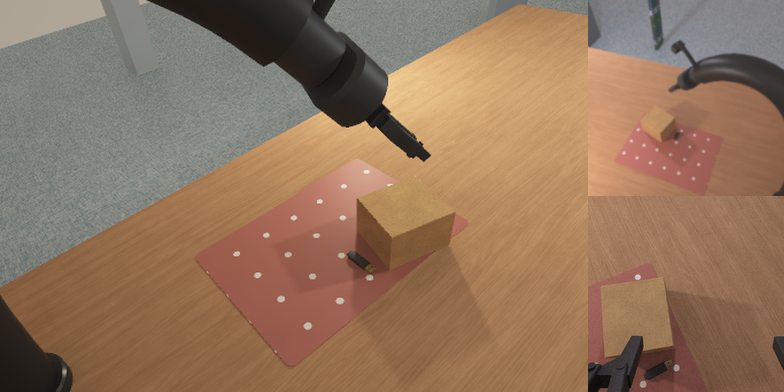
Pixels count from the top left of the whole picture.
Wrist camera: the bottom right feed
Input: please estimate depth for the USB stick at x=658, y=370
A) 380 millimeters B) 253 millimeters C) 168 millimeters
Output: A) 380 millimeters
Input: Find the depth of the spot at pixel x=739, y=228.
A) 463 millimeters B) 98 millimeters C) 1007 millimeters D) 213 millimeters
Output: A) 463 millimeters
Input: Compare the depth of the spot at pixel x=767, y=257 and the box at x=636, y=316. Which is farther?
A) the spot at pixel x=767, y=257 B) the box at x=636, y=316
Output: A) the spot at pixel x=767, y=257
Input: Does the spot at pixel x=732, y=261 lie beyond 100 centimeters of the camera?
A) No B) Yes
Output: A) No
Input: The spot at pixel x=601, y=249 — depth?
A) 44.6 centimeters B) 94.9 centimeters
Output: A) 44.6 centimeters
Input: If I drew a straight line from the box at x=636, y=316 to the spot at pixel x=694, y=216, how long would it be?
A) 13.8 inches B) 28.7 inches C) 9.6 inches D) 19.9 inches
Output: C) 9.6 inches
